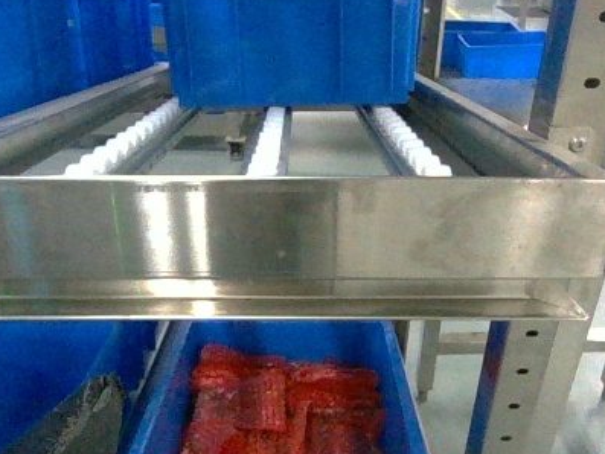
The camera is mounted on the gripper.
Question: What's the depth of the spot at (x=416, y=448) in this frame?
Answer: ~711 millimetres

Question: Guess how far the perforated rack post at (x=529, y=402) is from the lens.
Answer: ~635 millimetres

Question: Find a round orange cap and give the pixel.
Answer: I don't see any round orange cap in this image.

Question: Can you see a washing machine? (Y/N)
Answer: N

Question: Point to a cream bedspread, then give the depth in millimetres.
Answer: I don't see a cream bedspread.

